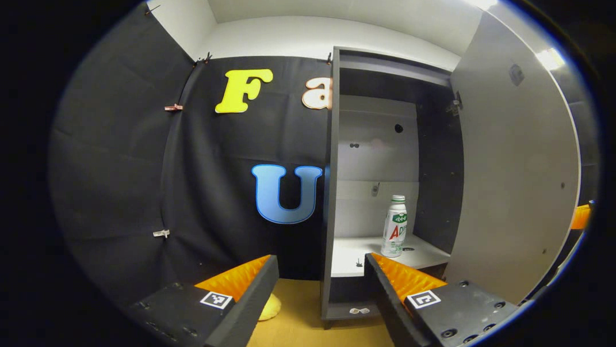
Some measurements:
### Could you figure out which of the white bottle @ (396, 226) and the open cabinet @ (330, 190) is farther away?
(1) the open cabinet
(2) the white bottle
(2)

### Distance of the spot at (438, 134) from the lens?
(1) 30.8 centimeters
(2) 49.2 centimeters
(2)

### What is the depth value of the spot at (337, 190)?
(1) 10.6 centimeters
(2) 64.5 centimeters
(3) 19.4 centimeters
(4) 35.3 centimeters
(2)

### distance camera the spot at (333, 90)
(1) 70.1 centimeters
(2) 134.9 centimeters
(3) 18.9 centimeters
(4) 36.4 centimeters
(4)

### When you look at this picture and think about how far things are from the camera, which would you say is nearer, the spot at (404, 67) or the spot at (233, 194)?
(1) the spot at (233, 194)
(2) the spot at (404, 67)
(2)

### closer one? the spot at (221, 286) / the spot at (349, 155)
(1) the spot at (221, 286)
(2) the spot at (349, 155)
(1)

